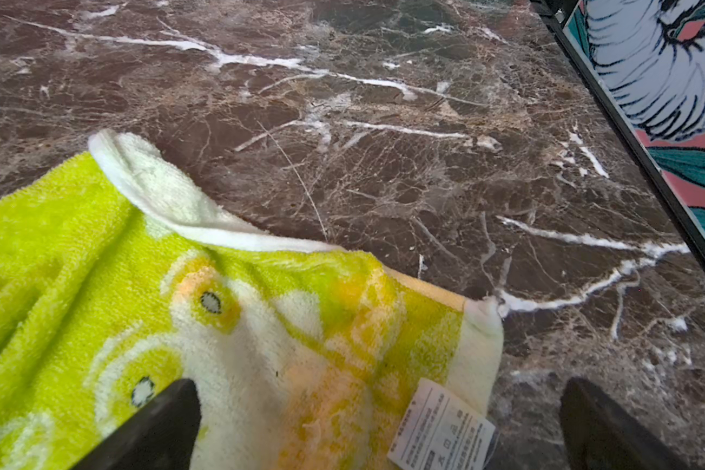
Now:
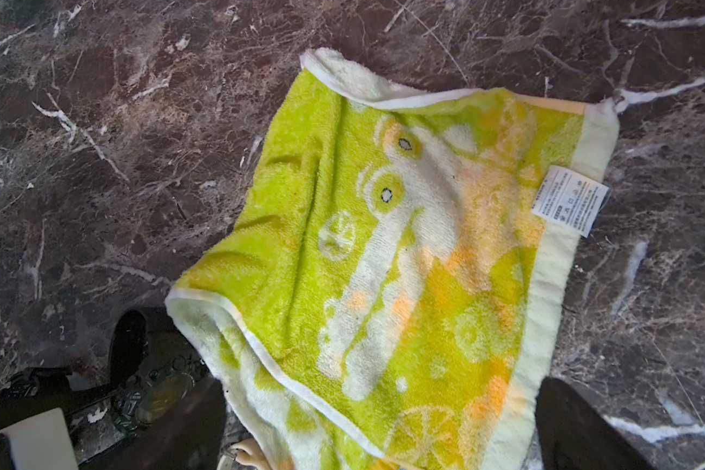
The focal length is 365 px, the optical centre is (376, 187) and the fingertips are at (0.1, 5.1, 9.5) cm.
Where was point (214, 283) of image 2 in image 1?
out of view
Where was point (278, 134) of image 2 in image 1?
out of view
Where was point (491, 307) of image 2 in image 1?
out of view
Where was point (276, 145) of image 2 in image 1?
out of view
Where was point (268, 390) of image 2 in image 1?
out of view
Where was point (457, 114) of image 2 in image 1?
[304, 274]
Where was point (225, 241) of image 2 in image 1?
out of view
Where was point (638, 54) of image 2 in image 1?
[515, 255]
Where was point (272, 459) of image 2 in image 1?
out of view
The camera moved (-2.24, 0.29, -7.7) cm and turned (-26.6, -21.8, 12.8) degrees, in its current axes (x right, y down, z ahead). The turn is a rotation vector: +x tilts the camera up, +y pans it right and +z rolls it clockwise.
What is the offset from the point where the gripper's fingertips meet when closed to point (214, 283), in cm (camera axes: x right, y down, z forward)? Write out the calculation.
Match in image 1: out of view, so can't triangulate
Depth ≈ 24.9 cm
Right of the camera ≈ -11.1 cm
Down from the camera ≈ 6.1 cm
From the fingertips = (right, down, depth) - fingertips = (-11.1, 6.1, 24.9) - (0.1, 5.1, 9.5) = (-11.2, 1.0, 15.4) cm
If I closed now, would that point be between the fingertips? no
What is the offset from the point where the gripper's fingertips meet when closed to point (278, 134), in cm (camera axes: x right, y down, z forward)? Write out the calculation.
Match in image 1: out of view, so can't triangulate
Depth ≈ 27.2 cm
Right of the camera ≈ -7.3 cm
Down from the camera ≈ -3.7 cm
From the fingertips = (right, down, depth) - fingertips = (-7.3, -3.7, 27.2) - (0.1, 5.1, 9.5) = (-7.4, -8.8, 17.7) cm
If I closed now, would that point be between the fingertips? no
